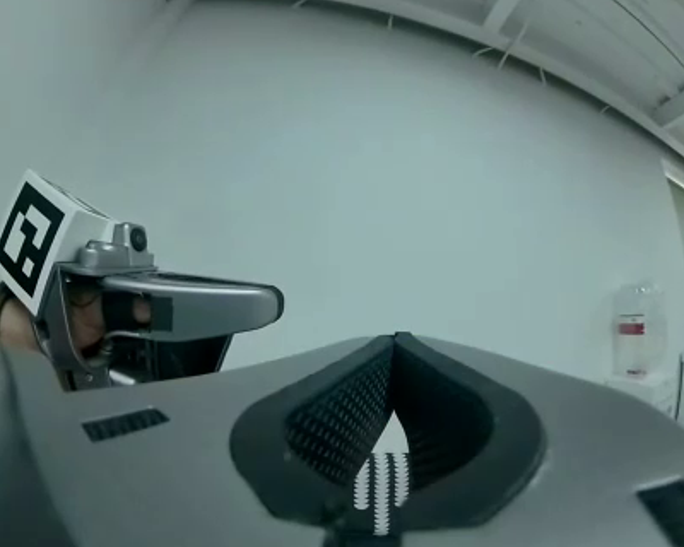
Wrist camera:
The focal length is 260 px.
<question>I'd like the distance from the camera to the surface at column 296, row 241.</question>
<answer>0.928 m.</answer>
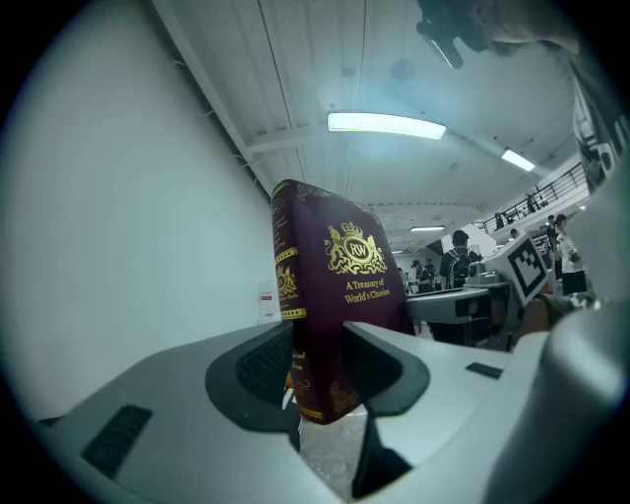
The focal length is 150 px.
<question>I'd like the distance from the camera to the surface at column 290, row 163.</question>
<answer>1.861 m.</answer>
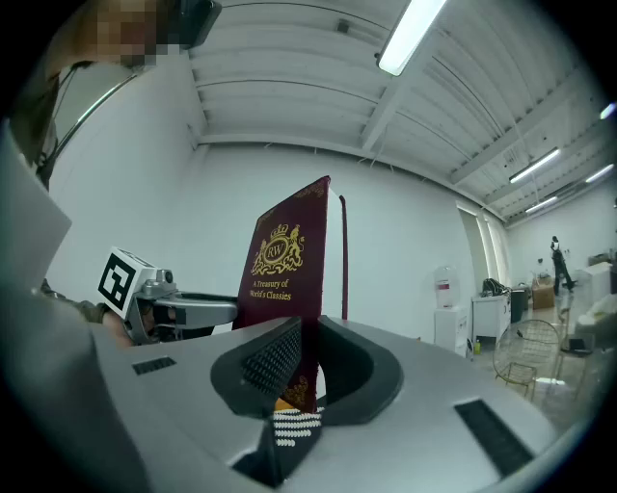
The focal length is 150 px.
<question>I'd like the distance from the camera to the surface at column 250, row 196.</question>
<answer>1.231 m.</answer>
